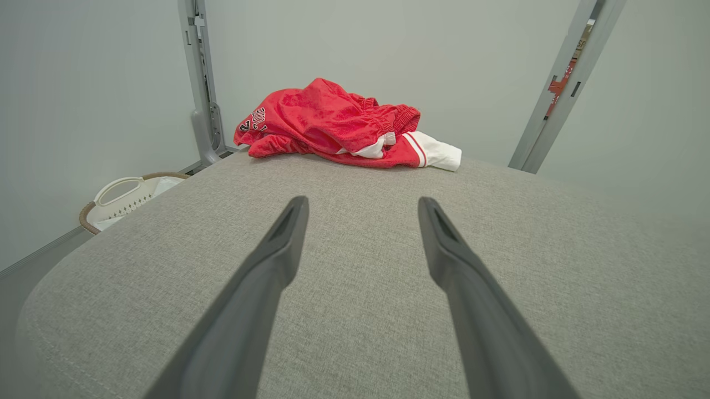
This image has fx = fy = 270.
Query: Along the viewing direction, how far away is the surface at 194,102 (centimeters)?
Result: 81.0
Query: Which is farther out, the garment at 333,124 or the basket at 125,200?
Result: basket
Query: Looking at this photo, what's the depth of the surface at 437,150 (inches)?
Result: 15.7
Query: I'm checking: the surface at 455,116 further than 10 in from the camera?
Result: yes
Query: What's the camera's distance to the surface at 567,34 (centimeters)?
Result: 56.9
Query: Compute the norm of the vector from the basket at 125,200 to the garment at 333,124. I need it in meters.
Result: 0.615
